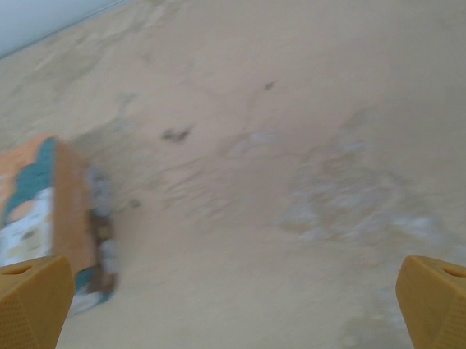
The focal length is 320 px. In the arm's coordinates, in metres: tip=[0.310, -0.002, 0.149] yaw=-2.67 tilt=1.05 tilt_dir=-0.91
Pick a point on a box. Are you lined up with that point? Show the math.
Box: at (40, 201)
Going straight down, the gripper lands at: (301, 316)
Gap right in the image ~ -0.164 m
Gap up in the image ~ 0.069 m
Image right, in the arm's axes = (cos(yaw), sin(yaw)) = (cos(-2.67), sin(-2.67)) = (-0.891, -0.454)
Image up, in the arm's axes = (-sin(yaw), cos(yaw)) = (0.454, -0.891)
Move = gap right * image right + gap up * image up = -0.164 * (-0.891, -0.454) + 0.069 * (0.454, -0.891) = (0.177, 0.013) m
Target = tip + move = (0.310, -0.002) + (0.177, 0.013) = (0.487, 0.011) m
Distance to move = sqrt(0.177**2 + 0.013**2) = 0.177 m
Lined up (within 0.02 m)? 0.177 >= 0.02, so no
